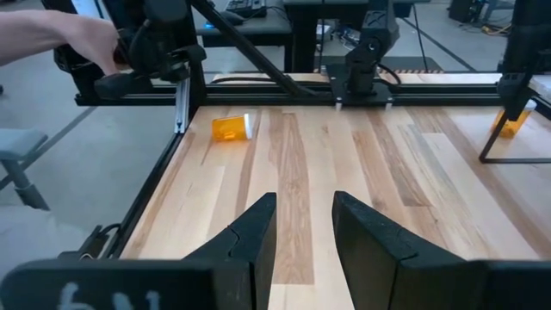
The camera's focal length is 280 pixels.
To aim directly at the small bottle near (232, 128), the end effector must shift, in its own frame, down.
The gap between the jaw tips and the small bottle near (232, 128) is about 0.410 meters.
